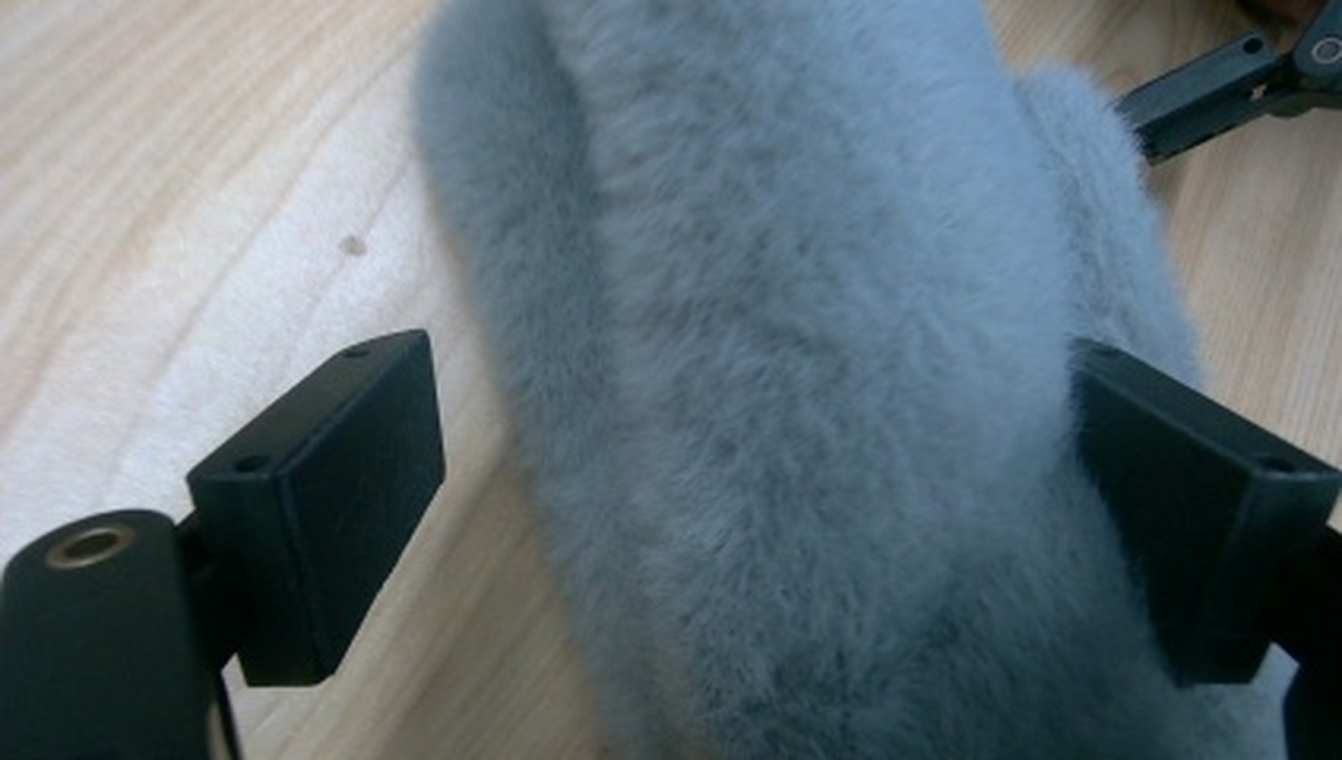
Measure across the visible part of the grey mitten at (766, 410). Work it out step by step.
Physical size: about 10.8 cm
Edge pixels: (532, 481), (1174, 288)
Apparent size = sqrt((1174 - 532)^2 + (481 - 288)^2) = 670 px
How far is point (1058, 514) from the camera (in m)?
0.084
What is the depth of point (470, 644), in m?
0.111
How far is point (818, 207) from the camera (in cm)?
8.2
